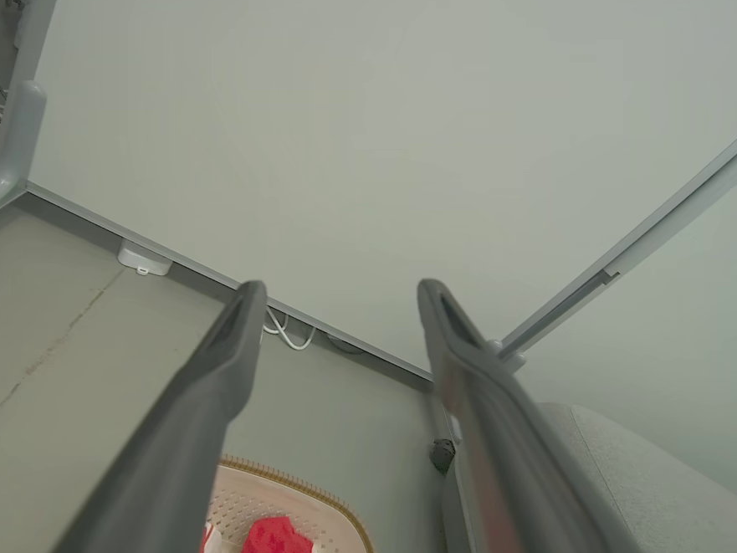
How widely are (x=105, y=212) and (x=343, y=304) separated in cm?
46.2

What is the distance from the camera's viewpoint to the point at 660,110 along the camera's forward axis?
2.086 feet

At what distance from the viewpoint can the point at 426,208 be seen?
714 millimetres

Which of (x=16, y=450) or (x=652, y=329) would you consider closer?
(x=16, y=450)

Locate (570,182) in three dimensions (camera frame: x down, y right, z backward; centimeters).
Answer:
(-16.1, 34.7, -70.1)

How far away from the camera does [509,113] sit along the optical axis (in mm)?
627

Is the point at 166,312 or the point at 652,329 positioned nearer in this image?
the point at 166,312

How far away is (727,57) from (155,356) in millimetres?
1004

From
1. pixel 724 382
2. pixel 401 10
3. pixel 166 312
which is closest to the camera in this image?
pixel 401 10

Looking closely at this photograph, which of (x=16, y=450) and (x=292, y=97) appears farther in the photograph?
(x=292, y=97)

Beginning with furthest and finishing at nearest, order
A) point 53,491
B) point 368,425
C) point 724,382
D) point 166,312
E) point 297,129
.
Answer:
point 724,382, point 368,425, point 166,312, point 297,129, point 53,491

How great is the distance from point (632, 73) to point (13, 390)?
0.970 metres

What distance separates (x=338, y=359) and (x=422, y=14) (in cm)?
68.2

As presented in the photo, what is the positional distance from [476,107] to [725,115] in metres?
0.412

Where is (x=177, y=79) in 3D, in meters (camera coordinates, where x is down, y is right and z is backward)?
(-0.287, -0.277, -0.571)

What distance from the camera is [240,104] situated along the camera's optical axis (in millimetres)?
596

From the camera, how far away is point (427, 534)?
74.0 cm

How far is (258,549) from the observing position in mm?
460

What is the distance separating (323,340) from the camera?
94.4cm

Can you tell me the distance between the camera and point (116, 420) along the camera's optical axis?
21.79 inches

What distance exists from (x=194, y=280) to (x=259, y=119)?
383 millimetres

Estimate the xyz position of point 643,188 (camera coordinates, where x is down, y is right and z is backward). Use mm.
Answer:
(-154, 482, -714)

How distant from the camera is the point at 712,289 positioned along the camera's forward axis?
85.2 centimetres
